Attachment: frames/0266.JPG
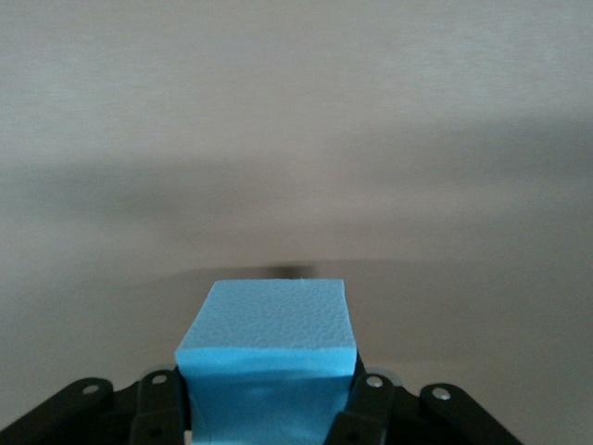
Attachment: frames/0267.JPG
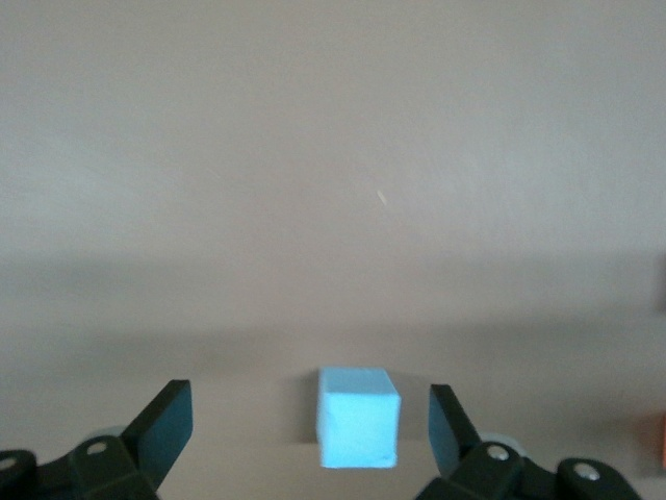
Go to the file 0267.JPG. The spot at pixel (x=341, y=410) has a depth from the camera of thirty-one centimetres.
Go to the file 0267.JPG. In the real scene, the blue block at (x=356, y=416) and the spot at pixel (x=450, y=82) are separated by twenty-nine centimetres, point to point.
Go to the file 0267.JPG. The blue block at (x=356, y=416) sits thirty-one centimetres from the camera.
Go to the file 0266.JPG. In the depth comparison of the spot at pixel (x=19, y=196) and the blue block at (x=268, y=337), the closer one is the blue block at (x=268, y=337).
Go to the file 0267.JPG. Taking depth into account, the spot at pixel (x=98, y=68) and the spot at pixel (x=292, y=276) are twenty-four centimetres apart.
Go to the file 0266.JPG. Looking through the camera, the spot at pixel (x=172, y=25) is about sixteen centimetres away.
